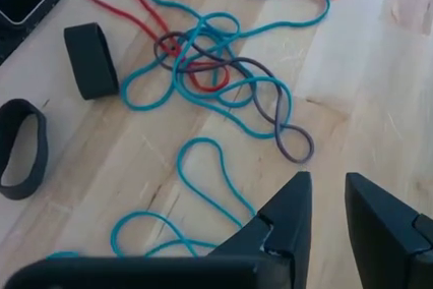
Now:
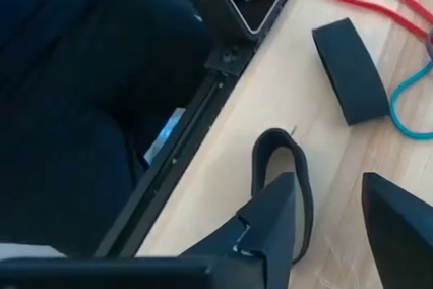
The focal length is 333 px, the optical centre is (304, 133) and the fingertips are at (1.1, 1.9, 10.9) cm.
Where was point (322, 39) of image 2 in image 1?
[70, 36]
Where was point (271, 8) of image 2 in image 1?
[37, 6]
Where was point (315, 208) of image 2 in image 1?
[51, 153]
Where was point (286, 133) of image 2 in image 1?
[28, 103]
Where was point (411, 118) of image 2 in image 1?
[136, 96]
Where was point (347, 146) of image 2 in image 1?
[87, 114]
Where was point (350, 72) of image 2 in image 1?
[87, 63]
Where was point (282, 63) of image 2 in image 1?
[43, 51]
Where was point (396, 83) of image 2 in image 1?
[131, 72]
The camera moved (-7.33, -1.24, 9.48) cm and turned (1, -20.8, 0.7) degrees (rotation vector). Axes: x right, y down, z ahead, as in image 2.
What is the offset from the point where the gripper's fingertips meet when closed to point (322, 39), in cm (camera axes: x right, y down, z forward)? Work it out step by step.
Match in image 1: (70, 36)
Lens distortion: small
Corrected for the turn = (70, 36) rotated by (-1, 20.8, -0.7) degrees = (219, 59)
Disparity in x = 219 - 322 = -103 px
Pixels from centre = 219 - 304 = -85 px
Depth = (focal length * move right - pixels from centre * move ahead) / disparity = (333 * (-7.33) - (-85) * 9.48) / (-103) = (-2440.89 - (-805.8)) / (-103) = -1635.09 / (-103) = 15.9 cm
Right of the camera = (x - centre x) * depth / focal length = (322 - 304) * 15.9 / 333 = 0.9 cm
Down from the camera = (y - centre y) * depth / focal length = (39 - 133) * 15.9 / 333 = -4.5 cm
Offset = (right, down, depth) - fingertips = (0.9, -4.5, 15.9) - (1.1, 1.9, 10.9) = (-0.2, -6.4, 5.0) cm
Is that point where the fingertips would close? no
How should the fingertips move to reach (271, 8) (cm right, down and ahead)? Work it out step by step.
Match in image 1: (37, 6)
Lens distortion: small
Corrected for the turn = (37, 6) rotated by (-1, 20.8, -0.7) degrees = (196, 37)
Disparity in x = 196 - 271 = -75 px
Pixels from centre = 196 - 304 = -108 px
Depth = (focal length * move right - pixels from centre * move ahead) / disparity = (333 * (-7.33) - (-108) * 9.48) / (-75) = (-2440.89 - (-1023.84)) / (-75) = -1417.05 / (-75) = 18.9 cm
Right of the camera = (x - centre x) * depth / focal length = (271 - 304) * 18.9 / 333 = -1.9 cm
Down from the camera = (y - centre y) * depth / focal length = (8 - 133) * 18.9 / 333 = -7.1 cm
Offset = (right, down, depth) - fingertips = (-1.9, -7.1, 18.9) - (1.1, 1.9, 10.9) = (-3.0, -9.0, 8.0) cm
Is that point where the fingertips would close? no
